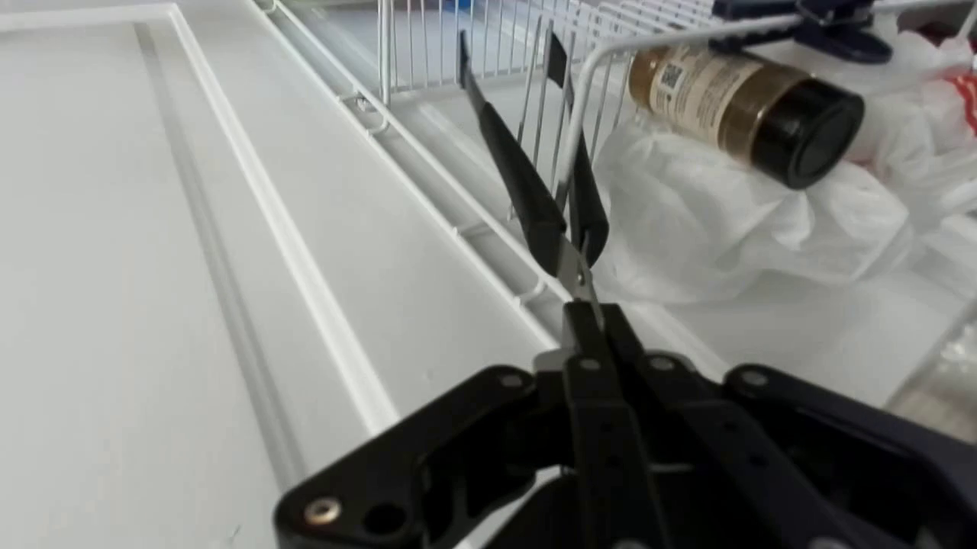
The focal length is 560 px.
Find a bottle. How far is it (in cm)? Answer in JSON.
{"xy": [741, 101], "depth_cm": 24.6}
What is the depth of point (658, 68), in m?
0.278
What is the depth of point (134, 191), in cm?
33.5
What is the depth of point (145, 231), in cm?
30.6
